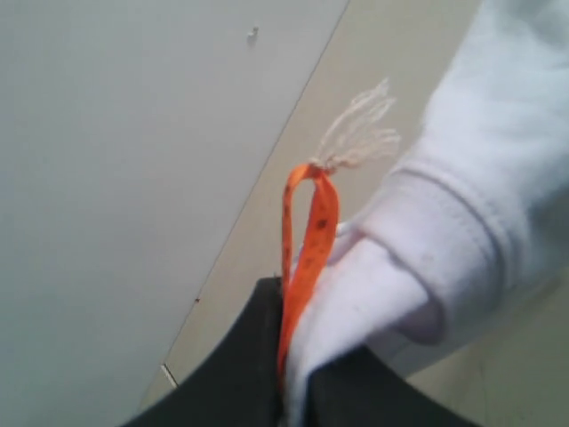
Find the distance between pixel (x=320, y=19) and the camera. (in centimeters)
60.1 centimeters
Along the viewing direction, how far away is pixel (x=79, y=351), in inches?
23.0 inches
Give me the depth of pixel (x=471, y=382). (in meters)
0.423 meters
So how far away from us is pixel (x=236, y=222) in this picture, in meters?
0.678 meters
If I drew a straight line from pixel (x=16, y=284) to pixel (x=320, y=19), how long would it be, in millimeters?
492 millimeters
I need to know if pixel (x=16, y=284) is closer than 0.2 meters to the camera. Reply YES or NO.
NO
